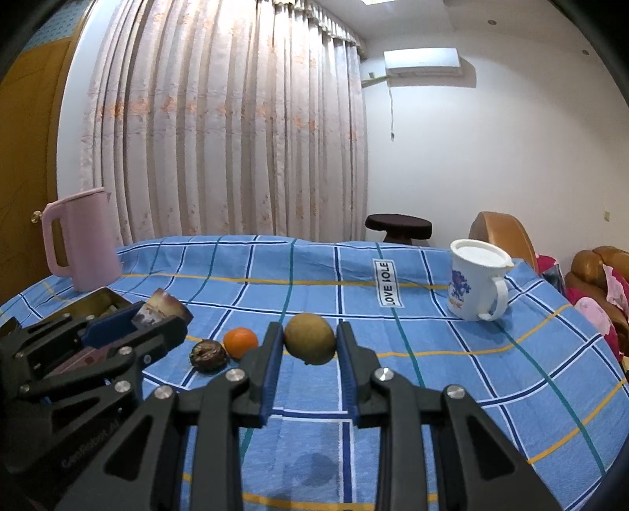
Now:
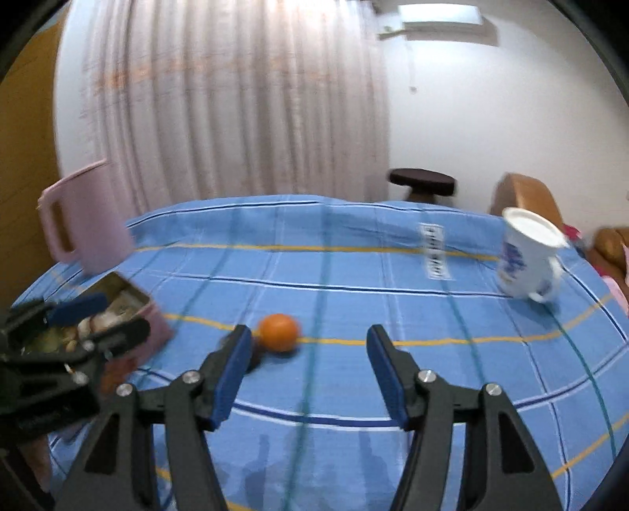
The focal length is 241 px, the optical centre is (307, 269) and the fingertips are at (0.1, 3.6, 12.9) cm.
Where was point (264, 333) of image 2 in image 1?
[228, 341]
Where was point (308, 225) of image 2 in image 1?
[274, 261]
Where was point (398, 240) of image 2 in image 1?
[354, 274]
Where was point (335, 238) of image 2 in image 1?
[297, 273]
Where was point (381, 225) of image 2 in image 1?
[338, 261]
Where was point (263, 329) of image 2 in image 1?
[227, 338]
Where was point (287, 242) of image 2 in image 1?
[255, 275]
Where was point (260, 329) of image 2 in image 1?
[225, 339]
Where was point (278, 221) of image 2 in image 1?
[249, 258]
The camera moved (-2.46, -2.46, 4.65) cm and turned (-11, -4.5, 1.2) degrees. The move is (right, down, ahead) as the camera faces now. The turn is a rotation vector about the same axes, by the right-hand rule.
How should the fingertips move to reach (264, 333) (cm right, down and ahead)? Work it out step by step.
Same point in image 1: (228, 341)
Lens distortion: too large to triangulate
Depth ≈ 19.7 cm
Right of the camera ≈ -3.6 cm
Down from the camera ≈ 5.4 cm
Offset = (right, down, depth) − fingertips = (-3.6, 5.4, 19.7) − (0.1, 3.6, 12.9) = (-3.7, 1.8, 6.8) cm
Between the fingers? no
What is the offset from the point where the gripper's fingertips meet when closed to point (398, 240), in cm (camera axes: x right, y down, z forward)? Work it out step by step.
Same point in image 1: (354, 274)
Lens distortion: too large to triangulate
Depth ≈ 31.8 cm
Right of the camera ≈ 12.8 cm
Down from the camera ≈ -4.0 cm
Offset = (right, down, depth) − fingertips = (12.8, -4.0, 31.8) − (0.1, 3.6, 12.9) = (12.7, -7.6, 18.9) cm
Between the fingers? no
